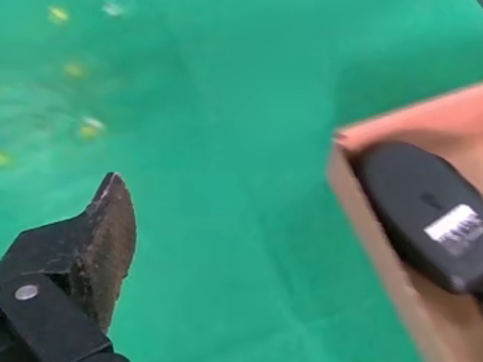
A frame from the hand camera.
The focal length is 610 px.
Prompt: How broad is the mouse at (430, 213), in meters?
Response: Something like 0.057 meters.

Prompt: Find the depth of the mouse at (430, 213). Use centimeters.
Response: 34.6 centimeters or so.

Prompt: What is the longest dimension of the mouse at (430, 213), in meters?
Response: Probably 0.100 meters.

